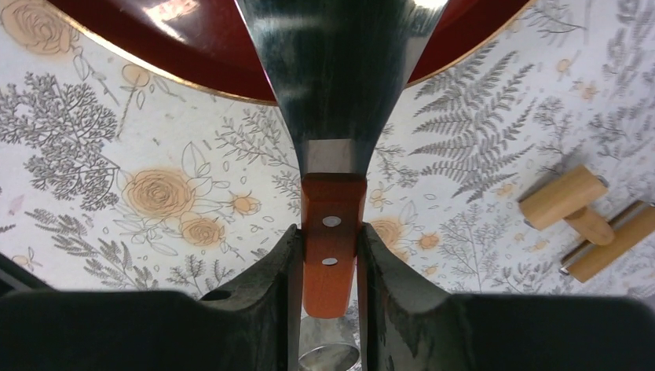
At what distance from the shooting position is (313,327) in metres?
0.33

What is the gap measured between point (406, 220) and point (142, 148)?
0.20 m

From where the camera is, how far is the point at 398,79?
9.9cm

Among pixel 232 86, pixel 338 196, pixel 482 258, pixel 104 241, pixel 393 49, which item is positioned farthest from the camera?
pixel 482 258

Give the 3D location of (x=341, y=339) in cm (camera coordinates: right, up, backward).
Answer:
(1.4, -15.2, -33.1)

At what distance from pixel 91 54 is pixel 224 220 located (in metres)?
0.13

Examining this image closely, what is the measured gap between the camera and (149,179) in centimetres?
21.4

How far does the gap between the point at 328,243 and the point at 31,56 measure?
0.17 m

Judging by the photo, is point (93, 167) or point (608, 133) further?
point (608, 133)

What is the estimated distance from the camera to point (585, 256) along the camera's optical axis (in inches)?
14.43

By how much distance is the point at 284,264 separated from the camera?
9.5 centimetres

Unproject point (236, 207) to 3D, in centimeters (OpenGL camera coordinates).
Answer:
(-6.4, -1.6, -24.2)

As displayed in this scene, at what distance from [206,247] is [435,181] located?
0.18 metres

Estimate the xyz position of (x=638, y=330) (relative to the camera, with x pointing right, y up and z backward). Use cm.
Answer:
(2.9, -1.3, -3.1)

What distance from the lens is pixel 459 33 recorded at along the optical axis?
0.19 meters

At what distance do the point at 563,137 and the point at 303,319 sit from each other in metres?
0.29

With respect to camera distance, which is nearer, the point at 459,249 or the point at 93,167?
the point at 93,167

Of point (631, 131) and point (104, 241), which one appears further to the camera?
point (631, 131)

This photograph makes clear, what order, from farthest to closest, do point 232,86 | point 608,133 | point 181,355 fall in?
point 608,133 → point 232,86 → point 181,355

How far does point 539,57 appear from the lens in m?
0.23

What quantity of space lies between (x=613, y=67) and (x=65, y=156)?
37.3 centimetres

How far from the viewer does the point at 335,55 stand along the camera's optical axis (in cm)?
9.1

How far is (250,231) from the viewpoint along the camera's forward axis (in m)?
0.26
